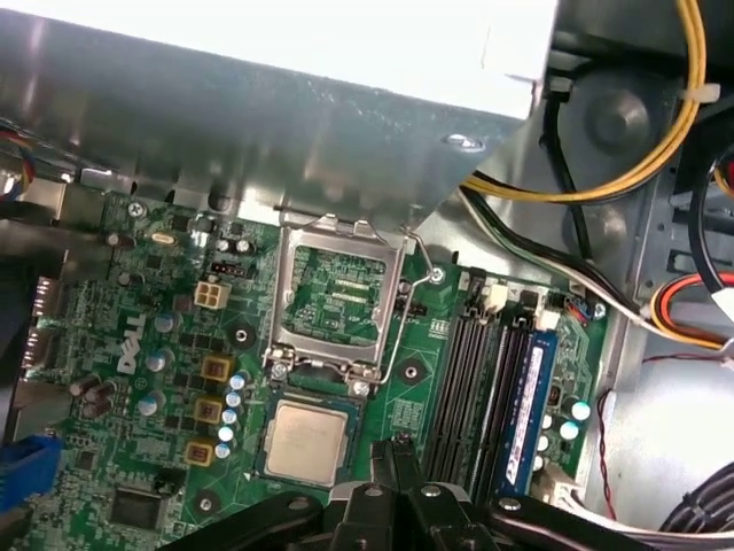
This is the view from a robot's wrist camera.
What's the camera's distance to the motherboard seen at column 172, row 344? Use mm. Leave out the unit.
197
Give me the depth of point column 114, row 520. Use mm. Leave out the unit.
193
Looking at this photo, would you say point column 508, row 515 is nearer to the camera than point column 348, row 352? Return a boolean.
true
Which one's further back, point column 43, row 136 or point column 688, row 366?
point column 688, row 366
How far away from the viewer does point column 401, row 124 sit? Use mm. Leave out the unit.
67
How far back from the lens is point column 321, row 475? Use mm. Leave out the unit.
193
Taking depth into account, what's the distance between point column 321, row 475 and the motherboard seen at column 172, row 344? Use mm. Leave out the unit.
86
